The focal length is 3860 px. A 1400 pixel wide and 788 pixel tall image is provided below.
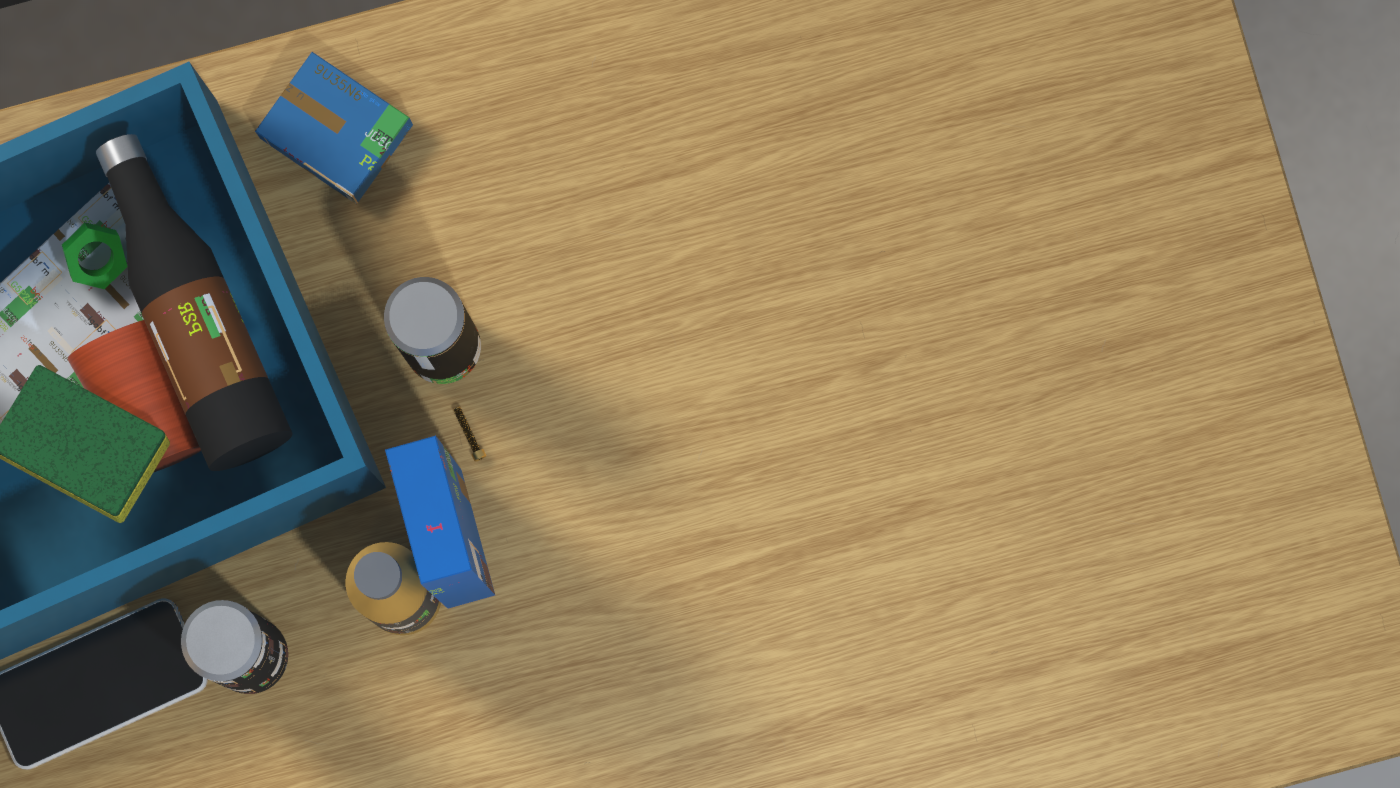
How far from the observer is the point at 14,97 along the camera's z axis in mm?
3393

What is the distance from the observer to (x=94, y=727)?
264.1cm

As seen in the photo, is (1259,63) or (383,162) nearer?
(383,162)

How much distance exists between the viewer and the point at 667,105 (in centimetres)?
269.9

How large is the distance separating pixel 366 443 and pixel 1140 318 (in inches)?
21.30

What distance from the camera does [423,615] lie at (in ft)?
8.522

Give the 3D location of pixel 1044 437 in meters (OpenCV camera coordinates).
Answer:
(0.237, 0.030, 2.656)

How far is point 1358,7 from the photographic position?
336.5cm

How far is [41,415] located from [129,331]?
8.2 centimetres

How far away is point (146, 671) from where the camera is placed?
264.5cm

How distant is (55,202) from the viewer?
270.0 cm

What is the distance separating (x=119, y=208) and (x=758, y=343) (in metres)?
0.446

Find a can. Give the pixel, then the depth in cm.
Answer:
(234, 647), 251.9 cm

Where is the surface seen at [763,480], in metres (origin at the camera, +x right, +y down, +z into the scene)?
(0.044, 0.060, 2.659)

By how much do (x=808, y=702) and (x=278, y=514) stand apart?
38.2cm

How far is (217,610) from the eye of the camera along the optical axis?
2.523 m

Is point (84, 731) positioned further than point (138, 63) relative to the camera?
No

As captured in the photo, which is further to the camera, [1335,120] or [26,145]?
[1335,120]
